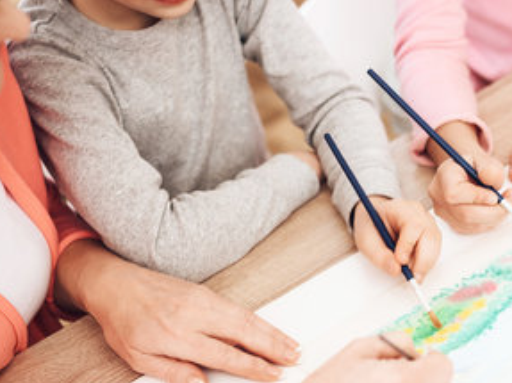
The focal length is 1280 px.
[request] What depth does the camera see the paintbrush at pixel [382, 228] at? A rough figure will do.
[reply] Approximately 39 inches.
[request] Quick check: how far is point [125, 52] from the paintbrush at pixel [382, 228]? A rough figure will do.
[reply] I'd say 11 inches.
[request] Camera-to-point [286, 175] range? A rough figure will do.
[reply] I'd say 43 inches.
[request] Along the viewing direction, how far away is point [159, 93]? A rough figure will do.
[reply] I'd estimate 44 inches.
